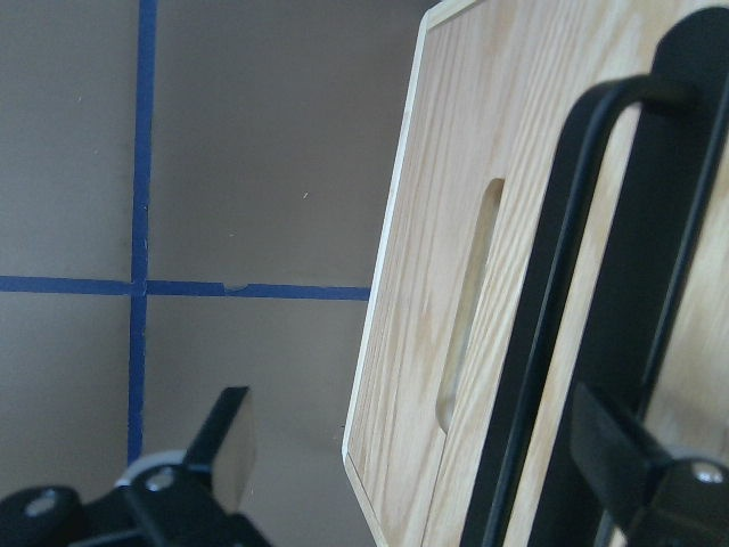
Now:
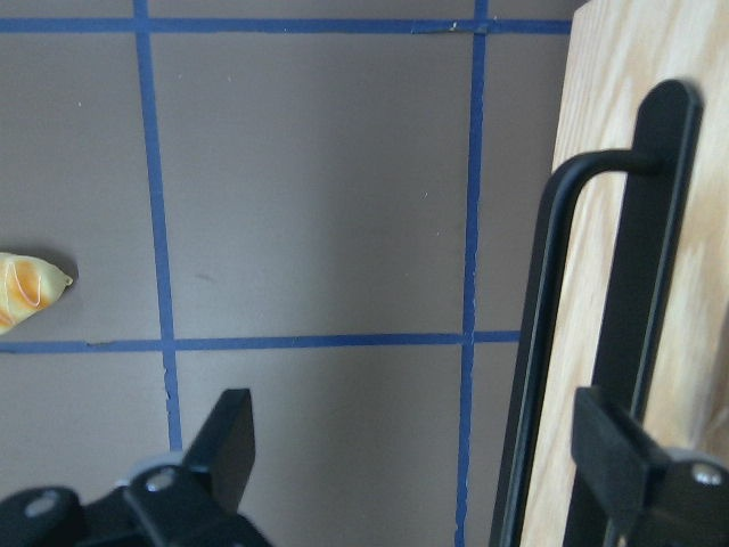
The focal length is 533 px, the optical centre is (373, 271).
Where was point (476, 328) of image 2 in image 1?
[150, 277]
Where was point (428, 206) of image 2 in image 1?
[83, 117]
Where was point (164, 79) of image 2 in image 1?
out of view
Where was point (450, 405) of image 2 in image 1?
[117, 369]
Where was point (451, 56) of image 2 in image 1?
out of view
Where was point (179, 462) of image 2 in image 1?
on the gripper
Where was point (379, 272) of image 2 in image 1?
[15, 196]
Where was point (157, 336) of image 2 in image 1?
out of view
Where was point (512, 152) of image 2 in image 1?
[194, 62]
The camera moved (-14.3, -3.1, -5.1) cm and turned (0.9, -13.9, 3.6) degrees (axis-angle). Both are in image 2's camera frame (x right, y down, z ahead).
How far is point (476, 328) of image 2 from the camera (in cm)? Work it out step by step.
In image 1: (150, 277)
Lens distortion: small
Without the rotation = (150, 277) rotated by (-0.9, 13.9, -3.6) degrees = (291, 294)
Disparity in x = 291 - 476 = -185 px
Pixels from centre = 291 - 373 = -82 px
Depth = (focal length · move right - pixels from centre · move ahead) / disparity = (533 · (-14.3) - (-82) · (-5.1)) / (-185) = (-7621.9 - 418.2) / (-185) = -8040.1 / (-185) = 43.5 cm
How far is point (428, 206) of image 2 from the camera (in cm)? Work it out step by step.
In image 1: (83, 117)
Lens distortion: small
Without the rotation = (83, 117) rotated by (-0.9, 13.9, -3.6) degrees = (227, 153)
Disparity in x = 227 - 428 = -201 px
Pixels from centre = 227 - 373 = -146 px
Depth = (focal length · move right - pixels from centre · move ahead) / disparity = (533 · (-14.3) - (-146) · (-5.1)) / (-201) = (-7621.9 - 744.6) / (-201) = -8366.5 / (-201) = 41.6 cm
